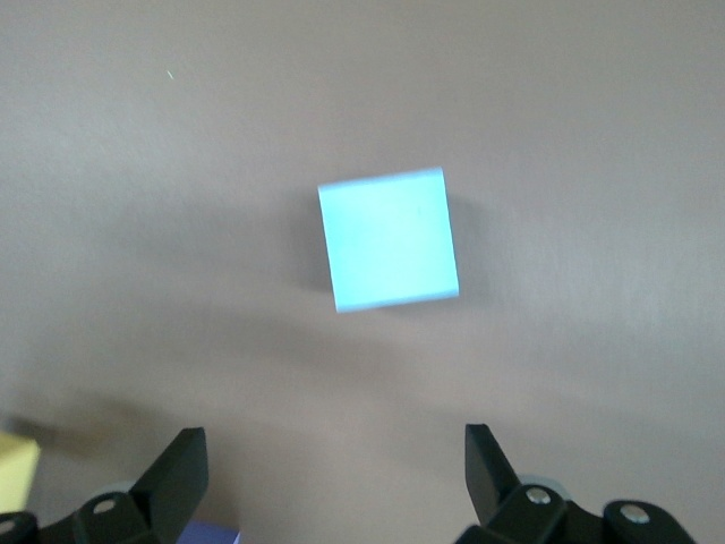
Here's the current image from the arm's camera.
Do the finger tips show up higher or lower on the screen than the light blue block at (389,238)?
Lower.
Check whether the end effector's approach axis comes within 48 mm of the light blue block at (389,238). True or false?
False.
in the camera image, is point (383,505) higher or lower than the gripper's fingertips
Lower.
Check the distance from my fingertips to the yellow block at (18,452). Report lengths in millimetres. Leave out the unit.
244
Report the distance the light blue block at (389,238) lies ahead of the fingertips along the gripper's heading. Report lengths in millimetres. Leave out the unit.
56
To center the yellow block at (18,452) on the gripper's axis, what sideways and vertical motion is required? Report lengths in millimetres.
left by 208, then down by 67
